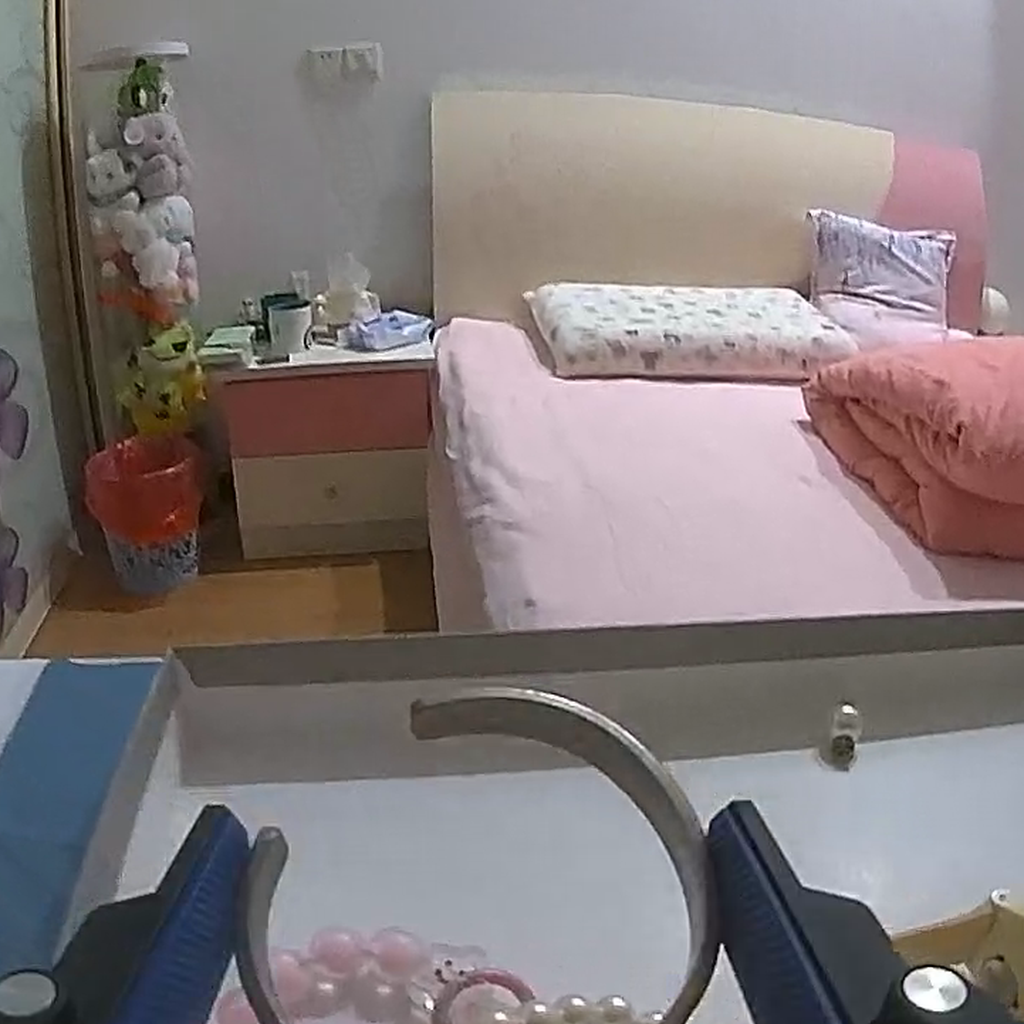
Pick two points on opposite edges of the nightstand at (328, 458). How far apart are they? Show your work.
True span ≈ 46.0 cm
Opposite edges: (321, 346), (335, 553)
Apparent span = √((335 − 321)² + (553 − 346)²) = 207 px
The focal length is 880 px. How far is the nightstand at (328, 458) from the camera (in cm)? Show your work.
Depth = focal length × true span ÷ apparent span = 880 × 46.0 ÷ 207 = 195.6 cm
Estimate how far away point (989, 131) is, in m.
1.869
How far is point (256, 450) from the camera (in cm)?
181.6
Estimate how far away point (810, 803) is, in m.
0.240
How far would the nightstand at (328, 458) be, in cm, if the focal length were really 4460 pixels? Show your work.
Depth = focal length × true span ÷ apparent span = 4460 × 46.0 ÷ 207 = 991.1 cm
